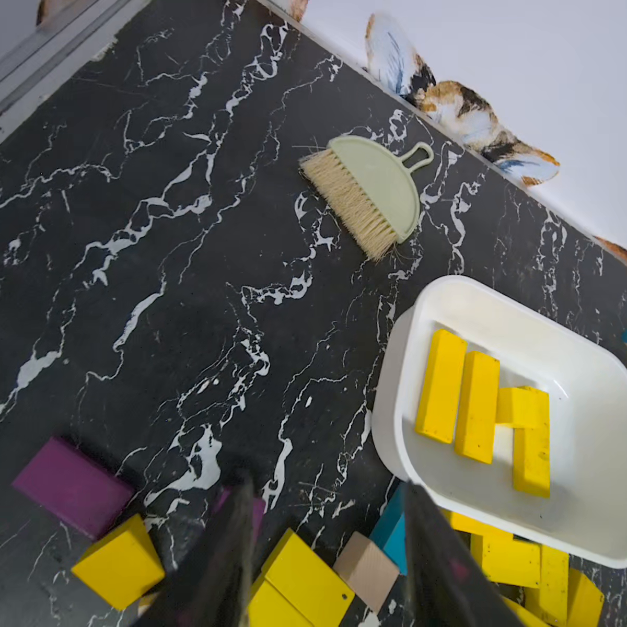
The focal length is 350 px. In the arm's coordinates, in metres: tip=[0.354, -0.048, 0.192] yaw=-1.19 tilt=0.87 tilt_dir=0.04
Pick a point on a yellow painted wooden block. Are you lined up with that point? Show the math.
Yellow painted wooden block: at (119, 569)
Going straight down, the gripper lands at: (239, 462)
Error right in the picture: about -0.064 m
Error up in the picture: about -0.050 m
Picture right, in the arm's axes = (cos(yaw), sin(yaw)) = (cos(-1.19), sin(-1.19)) = (0.372, -0.928)
Picture up, in the arm's axes = (-sin(yaw), cos(yaw)) = (0.928, 0.372)
Move = error right * picture right + error up * picture up = -0.064 * (0.372, -0.928) + (-0.050) * (0.928, 0.372) = (-0.070, 0.041) m
New position = tip + move = (0.354, -0.048) + (-0.070, 0.041) = (0.284, -0.007) m
Distance to move = sqrt((-0.070)^2 + 0.041^2) = 0.081 m
Lined up (within 0.02 m)? 0.081 >= 0.02, so no
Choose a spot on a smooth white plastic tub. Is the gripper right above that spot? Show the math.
Smooth white plastic tub: at (593, 519)
Going straight down, the gripper lands at: (239, 462)
Error right in the picture: about 0.299 m
Error up in the picture: about -0.047 m
Picture right, in the arm's axes = (cos(yaw), sin(yaw)) = (cos(-1.19), sin(-1.19)) = (0.372, -0.928)
Picture up, in the arm's axes = (-sin(yaw), cos(yaw)) = (0.928, 0.372)
Move = error right * picture right + error up * picture up = 0.299 * (0.372, -0.928) + (-0.047) * (0.928, 0.372) = (0.068, -0.295) m
New position = tip + move = (0.354, -0.048) + (0.068, -0.295) = (0.422, -0.343) m
Distance to move = sqrt(0.068^2 + (-0.295)^2) = 0.303 m
Lined up (within 0.02 m)? 0.303 >= 0.02, so no
